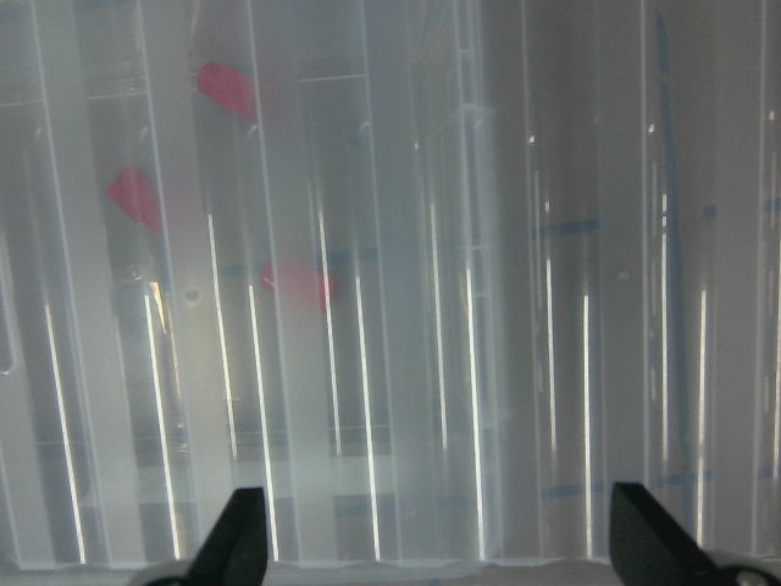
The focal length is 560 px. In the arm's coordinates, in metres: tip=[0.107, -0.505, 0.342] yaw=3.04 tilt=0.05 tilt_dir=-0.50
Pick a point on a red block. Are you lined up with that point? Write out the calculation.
Red block: pixel (131, 189)
Where the gripper would land: (428, 369)
Error right in the image ~ -0.170 m
Error up in the image ~ 0.109 m
Image right, in the arm's axes = (cos(yaw), sin(yaw)) = (cos(3.04), sin(3.04)) = (-0.995, 0.101)
Image up, in the arm's axes = (-sin(yaw), cos(yaw)) = (-0.101, -0.995)
Move = error right * image right + error up * image up = -0.170 * (-0.995, 0.101) + 0.109 * (-0.101, -0.995) = (0.158, -0.126) m
Target = tip + move = (0.107, -0.505) + (0.158, -0.126) = (0.265, -0.631) m
Distance to move = sqrt(0.158**2 + (-0.126)**2) = 0.202 m
Lined up (within 0.02 m)? 0.202 >= 0.02, so no
